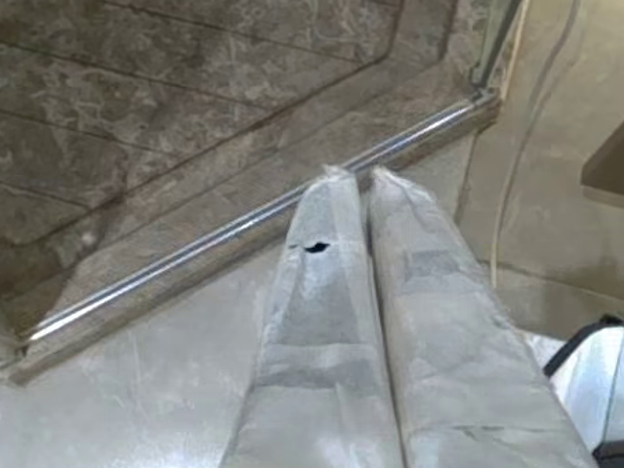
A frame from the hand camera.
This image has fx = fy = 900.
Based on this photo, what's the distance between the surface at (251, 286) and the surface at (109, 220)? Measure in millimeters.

Roughly 158 millimeters

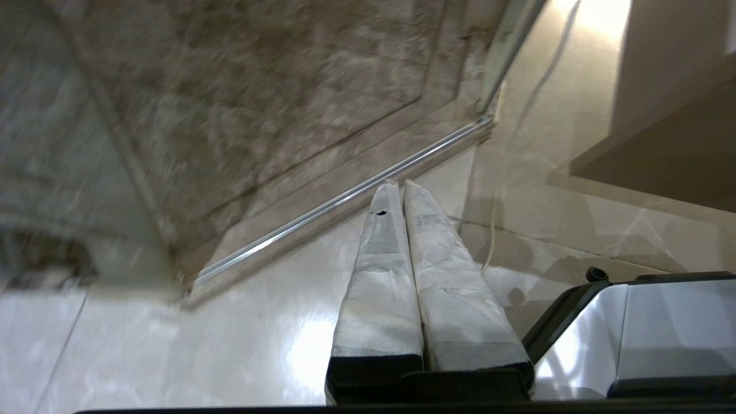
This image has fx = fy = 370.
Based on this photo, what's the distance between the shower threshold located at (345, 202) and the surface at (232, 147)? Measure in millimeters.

Roughly 214 millimeters

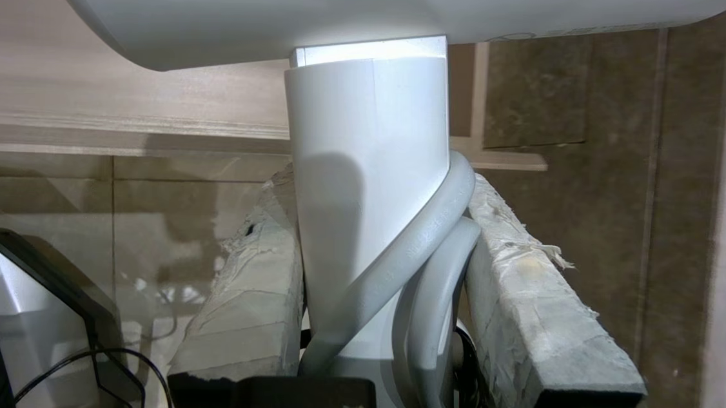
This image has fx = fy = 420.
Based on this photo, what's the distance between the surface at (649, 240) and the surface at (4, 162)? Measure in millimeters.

Roughly 836 millimeters

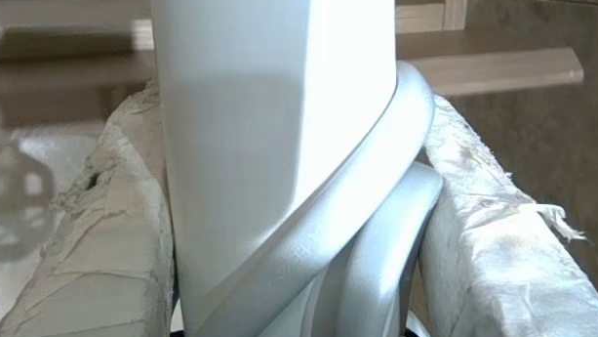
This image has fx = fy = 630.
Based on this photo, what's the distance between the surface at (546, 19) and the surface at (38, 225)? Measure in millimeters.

Roughly 537 millimeters

